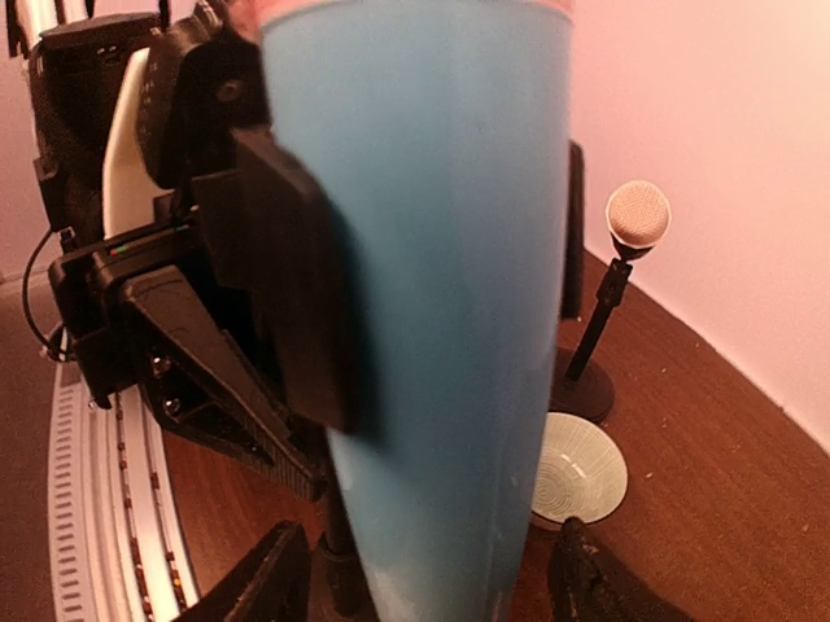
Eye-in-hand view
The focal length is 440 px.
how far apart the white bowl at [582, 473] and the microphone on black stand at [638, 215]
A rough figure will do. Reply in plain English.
The white bowl at [582, 473] and the microphone on black stand at [638, 215] sit about 23 cm from each other.
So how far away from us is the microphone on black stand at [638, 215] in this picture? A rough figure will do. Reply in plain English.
In camera coordinates, the microphone on black stand at [638, 215] has a depth of 27 cm.
